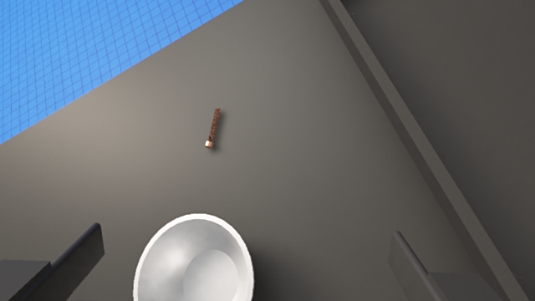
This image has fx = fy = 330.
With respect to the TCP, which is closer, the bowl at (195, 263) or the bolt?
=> The bowl.
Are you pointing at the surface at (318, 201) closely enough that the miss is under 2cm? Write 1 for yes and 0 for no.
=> 0
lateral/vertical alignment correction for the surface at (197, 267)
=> Just 4.2cm left and 7.7cm down.
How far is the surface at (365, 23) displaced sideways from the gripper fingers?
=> About 7.8cm right.
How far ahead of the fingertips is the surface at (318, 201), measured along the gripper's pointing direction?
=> Estimated 10.0cm.
